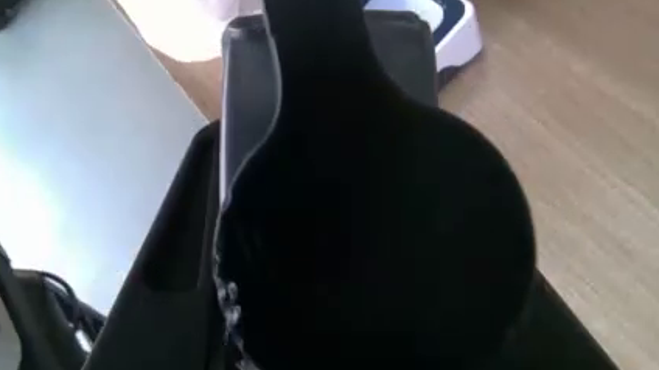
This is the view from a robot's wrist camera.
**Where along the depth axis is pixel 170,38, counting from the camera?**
approx. 17.8 in

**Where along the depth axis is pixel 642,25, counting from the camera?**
approx. 16.0 in

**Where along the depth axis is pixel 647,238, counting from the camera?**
approx. 14.3 in

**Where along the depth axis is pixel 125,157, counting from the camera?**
approx. 55.4 in

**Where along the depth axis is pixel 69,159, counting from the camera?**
approx. 57.7 in

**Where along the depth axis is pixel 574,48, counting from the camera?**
approx. 16.3 in

